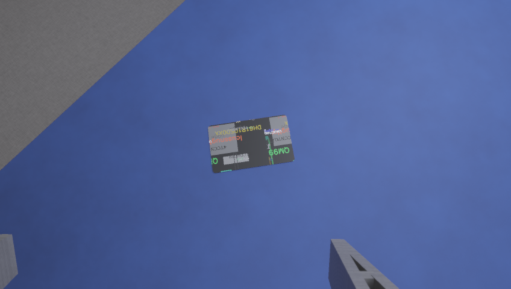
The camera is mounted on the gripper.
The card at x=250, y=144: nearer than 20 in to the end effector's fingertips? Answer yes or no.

yes

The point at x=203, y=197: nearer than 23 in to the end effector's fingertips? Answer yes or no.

yes

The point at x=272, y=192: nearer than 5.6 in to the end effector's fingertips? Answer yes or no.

no

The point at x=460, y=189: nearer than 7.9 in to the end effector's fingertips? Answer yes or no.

no

